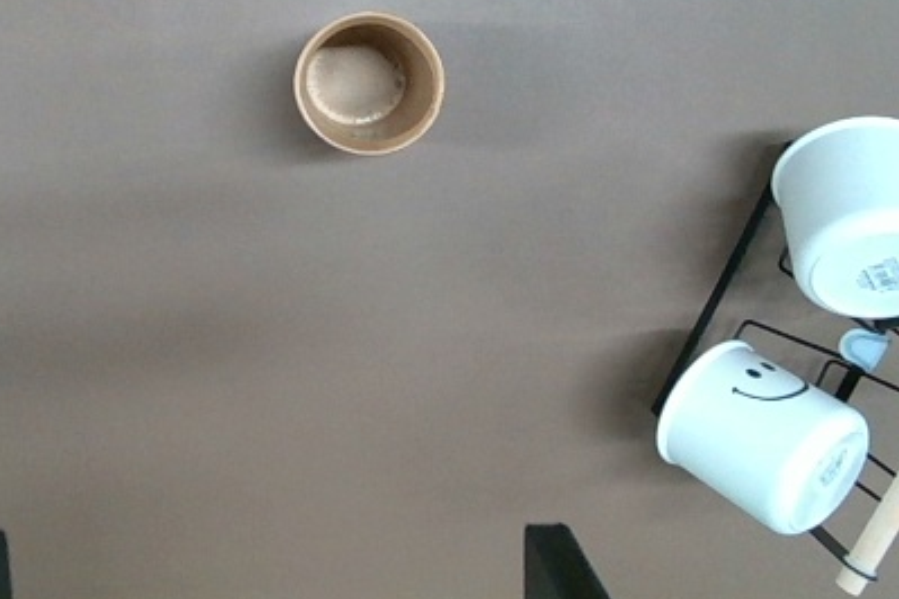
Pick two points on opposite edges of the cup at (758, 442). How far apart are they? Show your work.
Actual span: about 8.4 cm
Edge pixels: (724, 495), (800, 378)
Apparent span = sqrt((800 - 724)^2 + (495 - 378)^2) = 140 px
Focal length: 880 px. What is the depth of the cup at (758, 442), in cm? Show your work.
Distance = focal length * actual span / apparent span = 880 * 8.4 / 140 = 52.8 cm
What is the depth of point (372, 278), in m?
0.635
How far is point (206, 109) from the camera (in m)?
0.608
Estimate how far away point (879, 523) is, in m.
0.496
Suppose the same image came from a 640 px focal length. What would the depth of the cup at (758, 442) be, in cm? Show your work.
Distance = focal length * actual span / apparent span = 640 * 8.4 / 140 = 38.4 cm
